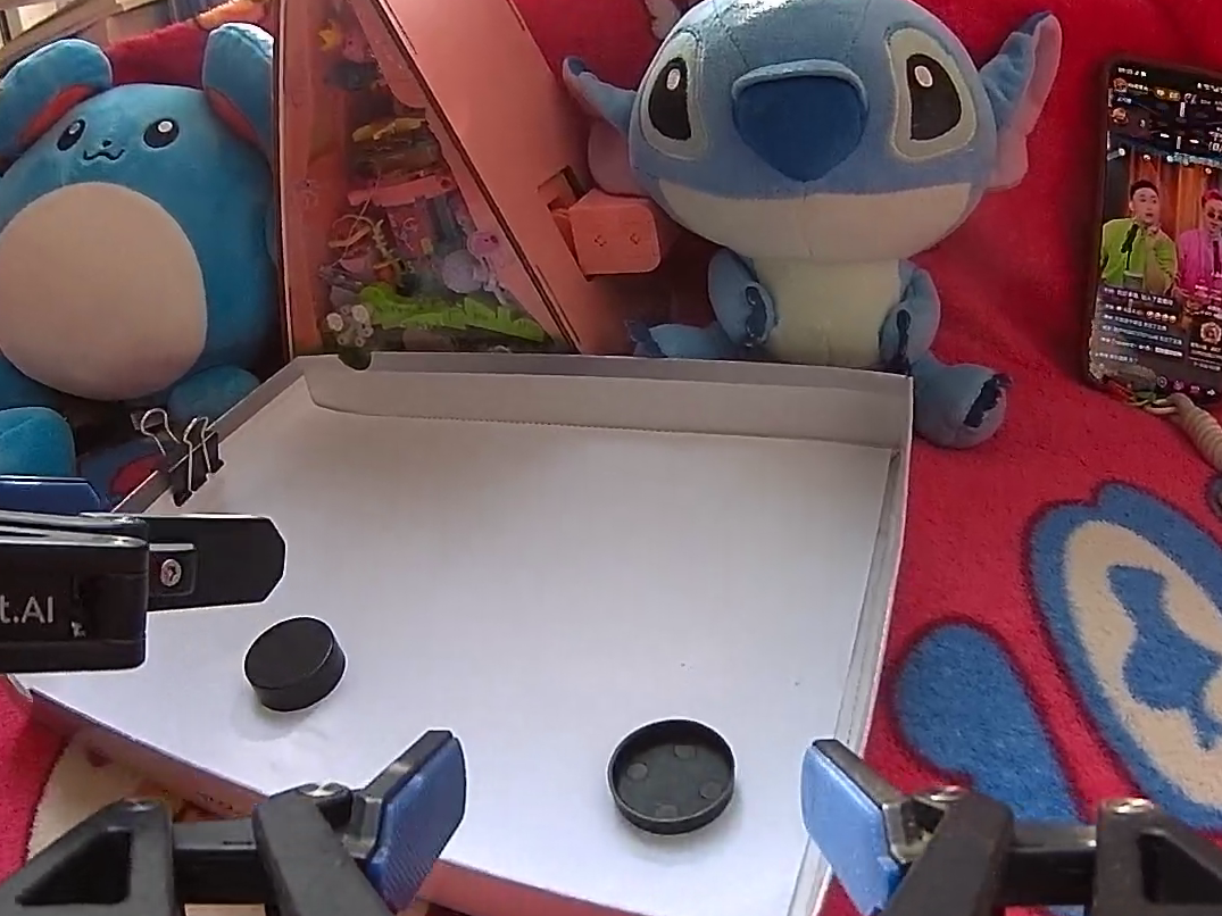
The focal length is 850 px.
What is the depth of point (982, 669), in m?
0.239
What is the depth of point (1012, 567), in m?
0.270
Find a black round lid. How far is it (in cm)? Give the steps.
Position in the image: (671, 773)
Opposite edges: (607, 777), (734, 777)
Apparent size = 734 − 607 = 127 px
Actual size ≈ 3.5 cm
Depth = focal length × actual size / apparent size = 850 × 3.5 / 127 = 23.4 cm
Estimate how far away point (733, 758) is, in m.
0.219
